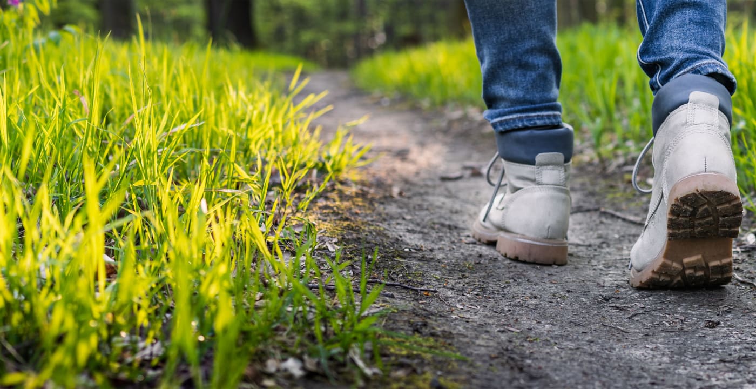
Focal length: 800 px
Q1. what is distance of the rolled jeans cuff at (524, 116) to the camera
(in centimeters)
A1. 102.9 centimeters

Q2. For this image, determine the depth of the boot sole at (696, 235). (in centimeters)
A2. 84.0 centimeters

Q3. Could you check which is nearer to the camera, the point at (511, 61) or the boot at (689, 190)?
A3. the boot at (689, 190)

Q4. Which object, the point at (154, 237) or the point at (661, 256), has more distance to the camera?
A4. the point at (661, 256)

Q5. What's the straight distance from the boot sole at (696, 235) over to the boot at (689, 190) (centimeters)?
A5. 5.4 centimeters

